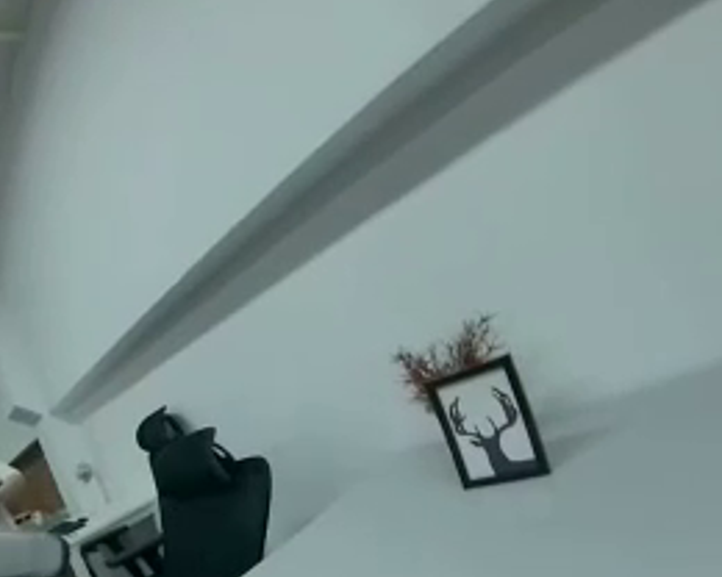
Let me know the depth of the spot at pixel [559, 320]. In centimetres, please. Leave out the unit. 86.5
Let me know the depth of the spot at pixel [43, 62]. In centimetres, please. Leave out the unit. 135.7
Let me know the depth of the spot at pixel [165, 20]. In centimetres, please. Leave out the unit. 103.9
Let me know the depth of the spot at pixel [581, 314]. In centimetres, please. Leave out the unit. 84.3
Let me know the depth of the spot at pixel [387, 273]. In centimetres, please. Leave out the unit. 102.9
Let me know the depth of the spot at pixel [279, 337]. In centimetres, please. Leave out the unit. 120.2
